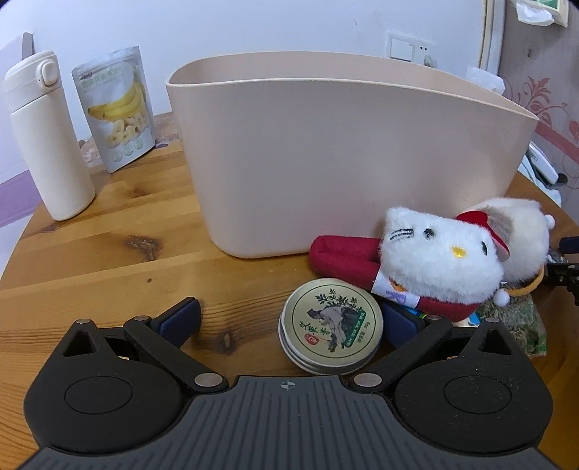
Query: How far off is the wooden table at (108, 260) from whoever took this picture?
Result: 7.1 inches.
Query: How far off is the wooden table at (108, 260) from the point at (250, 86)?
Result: 6.9 inches.
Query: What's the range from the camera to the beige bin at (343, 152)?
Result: 4.8 inches.
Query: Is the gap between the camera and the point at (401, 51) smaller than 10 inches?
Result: No.
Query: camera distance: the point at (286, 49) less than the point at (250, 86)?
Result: No.
